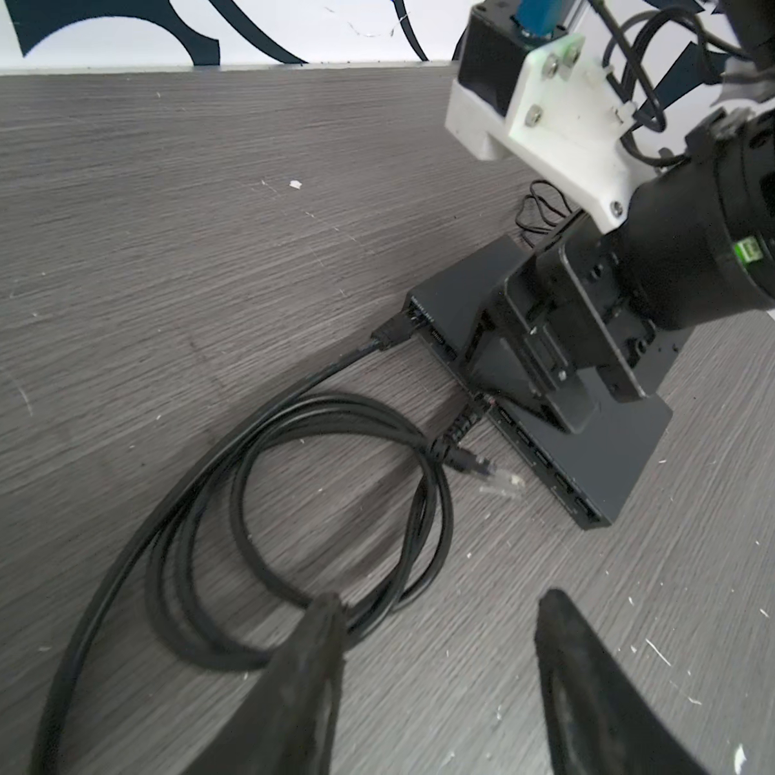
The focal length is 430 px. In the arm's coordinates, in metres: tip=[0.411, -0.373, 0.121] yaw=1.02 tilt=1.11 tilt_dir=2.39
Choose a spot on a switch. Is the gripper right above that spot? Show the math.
Switch: at (607, 462)
Spot straight below the gripper: (337, 654)
Error right in the picture ≈ 0.134 m
Error up in the picture ≈ 0.086 m
Picture right, in the arm's axes = (cos(yaw), sin(yaw)) = (cos(1.02), sin(1.02)) = (0.523, 0.852)
Picture up, in the arm's axes = (-sin(yaw), cos(yaw)) = (-0.852, 0.523)
Move = error right × picture right + error up × picture up = 0.134 × (0.523, 0.852) + 0.086 × (-0.852, 0.523) = (-0.003, 0.159) m
Target = tip + move = (0.411, -0.373) + (-0.003, 0.159) = (0.408, -0.214) m
Distance to move = √((-0.003)² + 0.159²) = 0.159 m
Lined up (within 0.02 m)? 0.159 ≥ 0.02, so no
